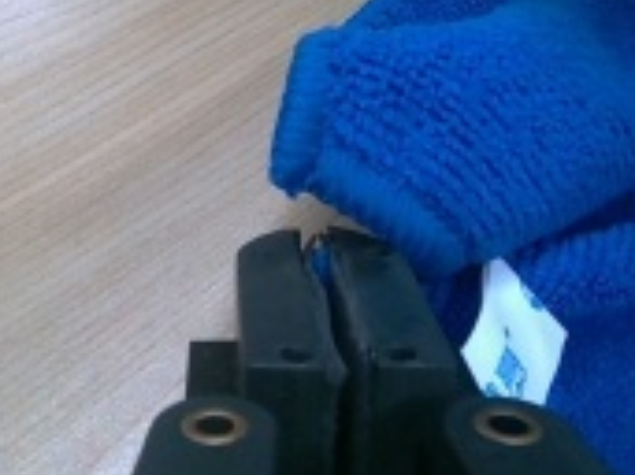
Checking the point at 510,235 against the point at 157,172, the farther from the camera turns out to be the point at 157,172.
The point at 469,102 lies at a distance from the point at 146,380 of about 8 centimetres.
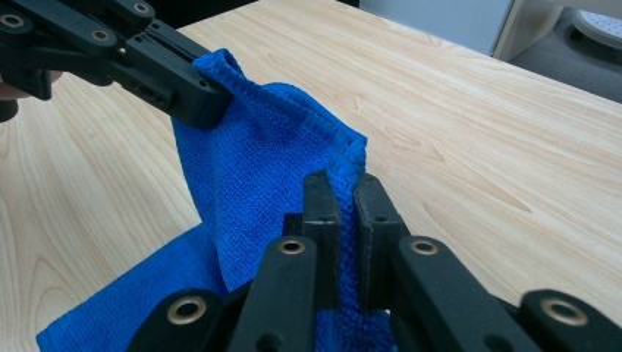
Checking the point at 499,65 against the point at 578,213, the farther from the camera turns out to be the point at 499,65.
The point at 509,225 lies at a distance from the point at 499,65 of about 23 centimetres.
